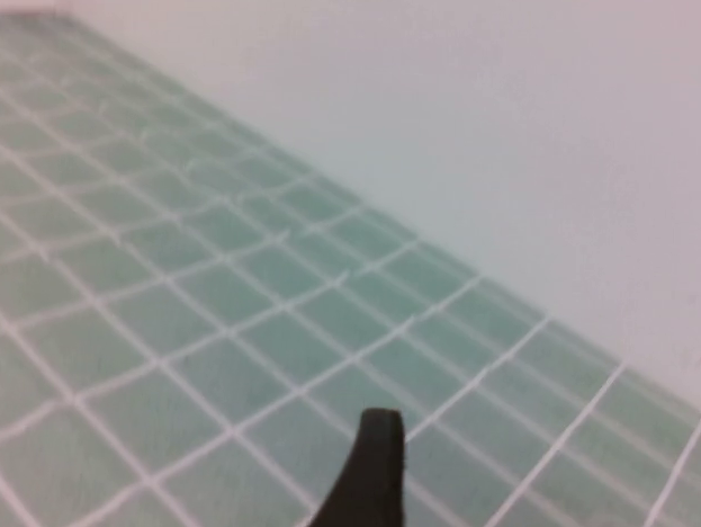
Q: Can you estimate how far the spot at pixel (133, 27) is from the spot at pixel (248, 158)? Use cm. Tell me briefly.
A: Looks like 18.8 cm.
Q: At what distance from the camera does the spot at pixel (131, 47) appear? Use cm. Answer in a sentence.
A: The camera is 53.9 cm from the spot at pixel (131, 47).
Q: Quick check: how far is the spot at pixel (16, 279) from the spot at pixel (378, 64)? Use cm. Tell me briefly.
A: roughly 25.3 cm
Q: Tell me if the spot at pixel (289, 151) is nearer to the camera than 38 cm. Return a boolean.
A: false
Q: Estimate, in the real 3D scene, the distance from the spot at pixel (131, 47) to the spot at pixel (425, 74). Use cm. Tell me briefly.
A: Approximately 25.8 cm.
